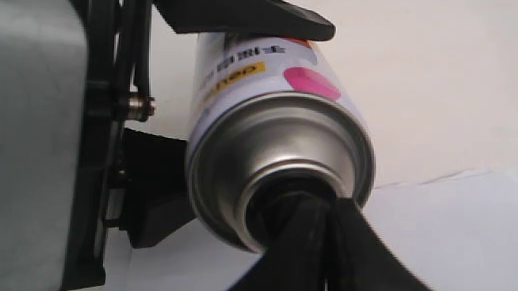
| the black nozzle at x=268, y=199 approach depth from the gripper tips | 15 mm |
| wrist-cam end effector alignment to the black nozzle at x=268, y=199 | 15 mm to the left, 8 mm up |
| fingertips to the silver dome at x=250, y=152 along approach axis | 24 mm |
